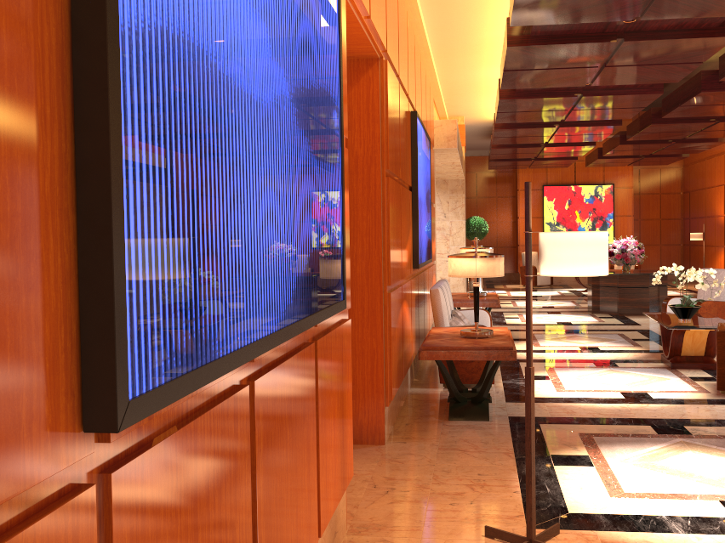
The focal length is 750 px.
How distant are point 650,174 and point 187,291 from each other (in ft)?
77.9

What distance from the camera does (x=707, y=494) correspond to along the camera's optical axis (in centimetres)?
406

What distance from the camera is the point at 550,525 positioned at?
3.67 metres

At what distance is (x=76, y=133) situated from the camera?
1.14 metres

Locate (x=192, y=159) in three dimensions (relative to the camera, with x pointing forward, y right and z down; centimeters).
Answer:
(147, -33, -22)

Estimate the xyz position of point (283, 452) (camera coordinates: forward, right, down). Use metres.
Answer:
(2.34, -0.24, 0.56)

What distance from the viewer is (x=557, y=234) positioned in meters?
3.21

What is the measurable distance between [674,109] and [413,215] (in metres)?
6.27

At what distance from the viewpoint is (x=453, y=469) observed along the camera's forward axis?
4.60 m

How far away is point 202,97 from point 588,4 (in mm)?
5288

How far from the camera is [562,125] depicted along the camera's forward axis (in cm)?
1286

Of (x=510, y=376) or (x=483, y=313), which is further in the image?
(x=483, y=313)

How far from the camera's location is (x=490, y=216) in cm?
2392

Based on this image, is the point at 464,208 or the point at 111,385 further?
the point at 464,208

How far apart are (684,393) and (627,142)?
9966 mm

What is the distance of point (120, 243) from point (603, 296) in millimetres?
13091

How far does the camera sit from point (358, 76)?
5.09 meters

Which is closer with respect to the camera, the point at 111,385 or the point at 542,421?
the point at 111,385

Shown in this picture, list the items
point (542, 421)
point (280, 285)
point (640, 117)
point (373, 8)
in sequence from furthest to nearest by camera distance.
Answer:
point (640, 117) → point (542, 421) → point (373, 8) → point (280, 285)

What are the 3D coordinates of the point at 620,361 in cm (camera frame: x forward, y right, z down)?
(834, 288, 101)

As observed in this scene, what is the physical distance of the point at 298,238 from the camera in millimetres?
2325

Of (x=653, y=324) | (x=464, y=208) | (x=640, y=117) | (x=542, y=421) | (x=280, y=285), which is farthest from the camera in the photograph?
(x=464, y=208)

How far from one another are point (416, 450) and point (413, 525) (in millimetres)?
1304
